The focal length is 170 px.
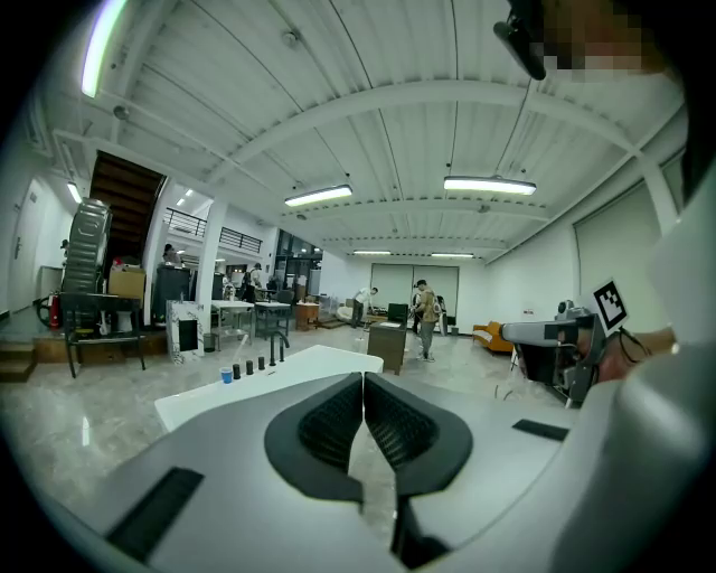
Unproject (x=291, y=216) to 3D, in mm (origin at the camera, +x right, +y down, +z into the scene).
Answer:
(-1681, -1763, 3796)

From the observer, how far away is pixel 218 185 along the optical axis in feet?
7.153

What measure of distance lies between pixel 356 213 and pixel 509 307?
14.551 ft

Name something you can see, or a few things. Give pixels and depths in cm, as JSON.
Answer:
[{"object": "bathtub", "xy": [280, 375], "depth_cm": 100.1}]

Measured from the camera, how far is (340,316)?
220.83 inches

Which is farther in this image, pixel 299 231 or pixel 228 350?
pixel 299 231

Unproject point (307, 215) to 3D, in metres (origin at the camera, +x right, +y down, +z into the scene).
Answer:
(-1.176, -1.621, 3.491)

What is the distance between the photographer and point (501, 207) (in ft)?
7.108

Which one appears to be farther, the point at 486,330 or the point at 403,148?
the point at 486,330

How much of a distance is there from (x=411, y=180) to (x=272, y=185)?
2321mm

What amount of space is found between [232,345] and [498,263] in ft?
23.230

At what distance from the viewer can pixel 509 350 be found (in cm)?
298.7

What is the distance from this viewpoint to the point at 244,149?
5.052 ft

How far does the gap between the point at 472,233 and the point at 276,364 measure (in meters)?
4.594

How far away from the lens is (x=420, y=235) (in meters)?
4.312

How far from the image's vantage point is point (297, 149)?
173.6 cm

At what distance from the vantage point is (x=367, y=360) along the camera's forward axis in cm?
149.4

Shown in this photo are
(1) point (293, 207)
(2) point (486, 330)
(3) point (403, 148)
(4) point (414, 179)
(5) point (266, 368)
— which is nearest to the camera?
(5) point (266, 368)
